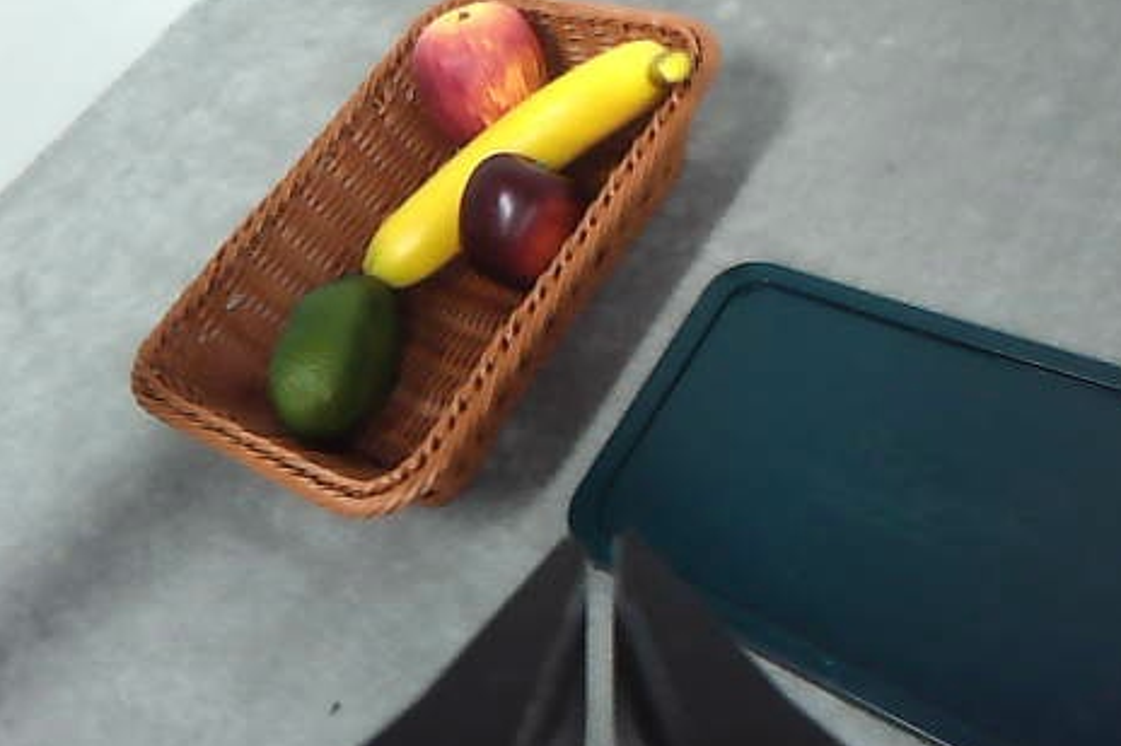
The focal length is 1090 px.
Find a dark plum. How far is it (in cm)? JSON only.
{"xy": [520, 213], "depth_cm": 49.2}
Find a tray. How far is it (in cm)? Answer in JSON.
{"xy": [962, 558], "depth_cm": 40.5}
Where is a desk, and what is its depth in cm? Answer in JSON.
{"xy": [962, 25], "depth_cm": 56.9}
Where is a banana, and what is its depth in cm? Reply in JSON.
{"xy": [527, 143], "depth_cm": 53.2}
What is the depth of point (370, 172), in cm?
59.6
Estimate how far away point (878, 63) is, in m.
0.572
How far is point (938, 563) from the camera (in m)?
0.407
